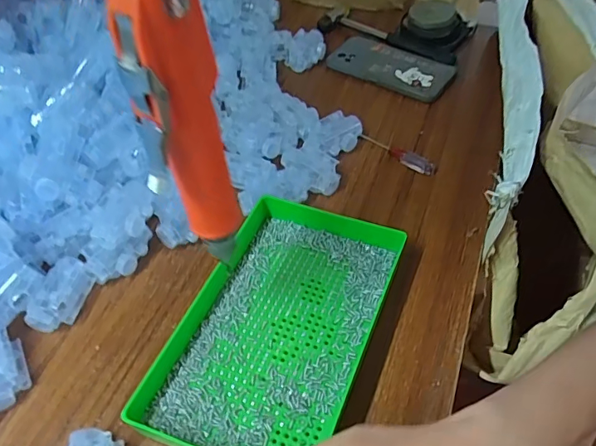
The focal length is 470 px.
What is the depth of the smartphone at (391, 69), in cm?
64.4
